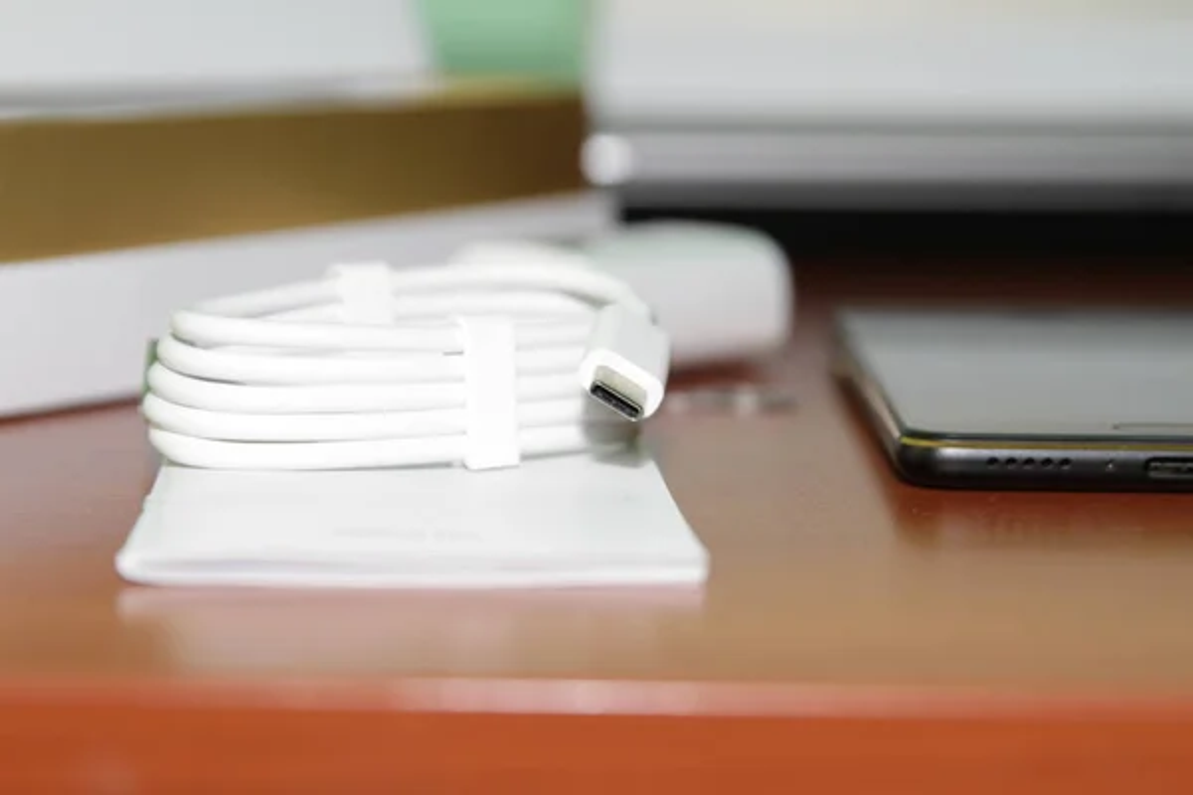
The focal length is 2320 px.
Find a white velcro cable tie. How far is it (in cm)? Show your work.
Pixel: (490, 392)
Endpoints: (486, 317), (494, 468)
Size in the image = sqrt((494 - 486)^2 + (468 - 317)^2) = 151 px
True size ≈ 2.1 cm
Distance from the camera = focal length * true size / size in the image = 2320 * 2.1 / 151 = 32.3 cm
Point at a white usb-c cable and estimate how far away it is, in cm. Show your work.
Pixel: (402, 370)
Endpoints: (148, 390), (665, 346)
Size in the image = sqrt((665 - 148)^2 + (390 - 346)^2) = 519 px
True size ≈ 7.2 cm
Distance from the camera = focal length * true size / size in the image = 2320 * 7.2 / 519 = 32.2 cm
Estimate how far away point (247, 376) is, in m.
0.32
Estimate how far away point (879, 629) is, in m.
0.28
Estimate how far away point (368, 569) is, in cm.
28.6
